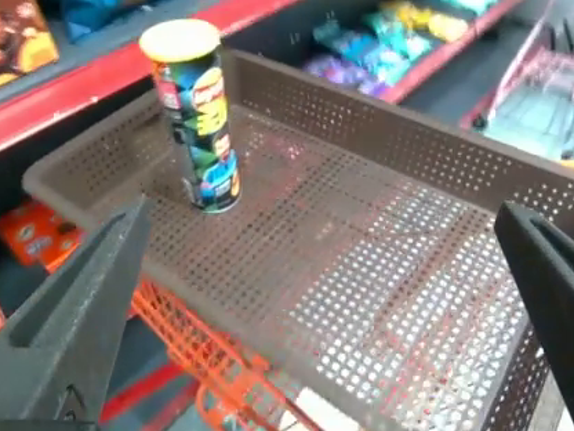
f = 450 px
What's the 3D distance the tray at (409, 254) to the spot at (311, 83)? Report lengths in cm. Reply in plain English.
Straight-line distance, the tray at (409, 254) to the spot at (311, 83): 26.9 centimetres.

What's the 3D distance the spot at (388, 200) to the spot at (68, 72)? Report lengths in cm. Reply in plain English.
Straight-line distance, the spot at (388, 200) to the spot at (68, 72): 41.1 centimetres.

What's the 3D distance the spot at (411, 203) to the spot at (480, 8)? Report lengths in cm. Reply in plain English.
Straight-line distance, the spot at (411, 203) to the spot at (480, 8): 118.0 centimetres.

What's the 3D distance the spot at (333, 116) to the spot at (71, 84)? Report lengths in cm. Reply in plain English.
Straight-line distance, the spot at (333, 116) to the spot at (71, 84): 32.6 centimetres.

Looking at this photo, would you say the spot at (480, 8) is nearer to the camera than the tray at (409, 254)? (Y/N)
N

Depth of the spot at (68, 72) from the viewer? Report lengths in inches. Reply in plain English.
Along the camera's viewing axis, the spot at (68, 72) is 20.9 inches out.

